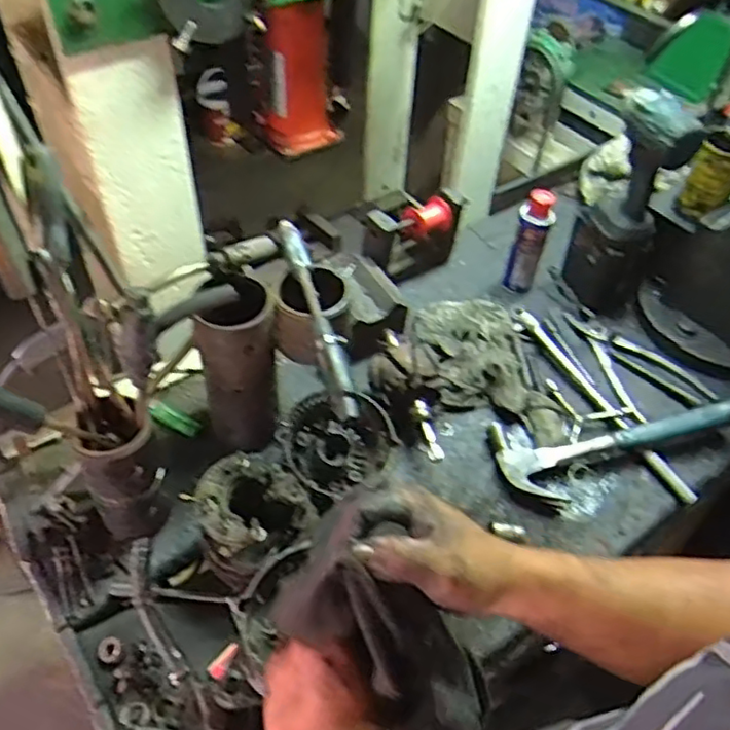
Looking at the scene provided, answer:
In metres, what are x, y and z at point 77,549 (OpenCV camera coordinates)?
(-0.326, 0.209, 0.749)

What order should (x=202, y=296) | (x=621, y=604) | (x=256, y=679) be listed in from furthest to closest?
(x=202, y=296) → (x=256, y=679) → (x=621, y=604)

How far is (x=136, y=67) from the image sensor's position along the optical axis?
30.83 inches

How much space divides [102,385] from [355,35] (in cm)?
88.4

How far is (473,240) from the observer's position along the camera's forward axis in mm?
1182

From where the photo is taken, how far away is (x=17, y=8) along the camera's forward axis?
943 mm

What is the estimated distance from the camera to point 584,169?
1258 mm

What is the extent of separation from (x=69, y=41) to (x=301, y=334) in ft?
1.33

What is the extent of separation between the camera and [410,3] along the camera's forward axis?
128.4cm

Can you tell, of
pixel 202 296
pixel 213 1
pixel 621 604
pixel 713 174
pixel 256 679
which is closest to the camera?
pixel 621 604

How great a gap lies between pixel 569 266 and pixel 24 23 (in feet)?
2.98

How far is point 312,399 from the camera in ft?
2.66

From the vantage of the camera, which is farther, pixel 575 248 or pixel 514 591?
pixel 575 248

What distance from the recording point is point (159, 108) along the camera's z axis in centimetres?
83.7

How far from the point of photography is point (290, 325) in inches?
28.72

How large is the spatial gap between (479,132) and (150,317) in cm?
82.2

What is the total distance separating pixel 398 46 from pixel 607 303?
0.73 m

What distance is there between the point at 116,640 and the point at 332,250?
33.74 inches

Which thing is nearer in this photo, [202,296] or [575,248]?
[202,296]

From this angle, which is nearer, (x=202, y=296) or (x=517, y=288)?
(x=202, y=296)

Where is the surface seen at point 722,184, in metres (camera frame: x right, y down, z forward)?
(0.489, -0.247, 0.904)

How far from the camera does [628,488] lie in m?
0.85

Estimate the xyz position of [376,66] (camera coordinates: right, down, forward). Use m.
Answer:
(0.025, -0.626, 1.384)
